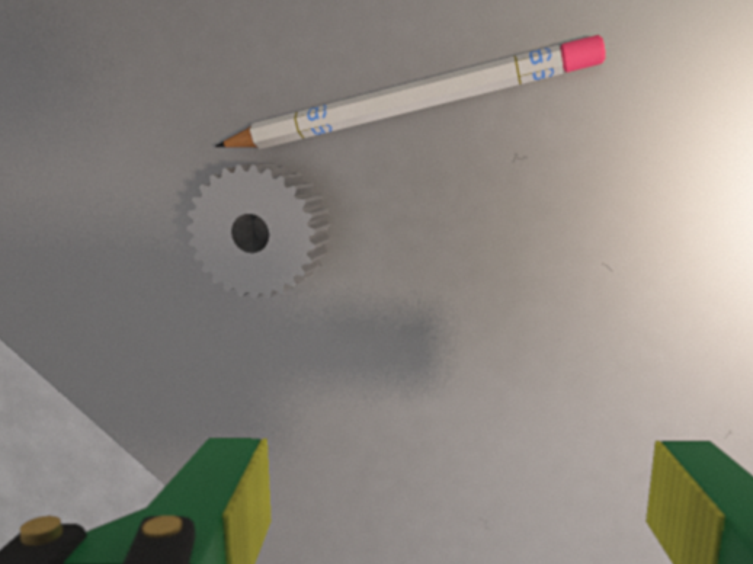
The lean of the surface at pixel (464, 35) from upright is 90°.
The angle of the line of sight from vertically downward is 16°.
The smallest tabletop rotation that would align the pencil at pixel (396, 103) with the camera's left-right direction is 14°.
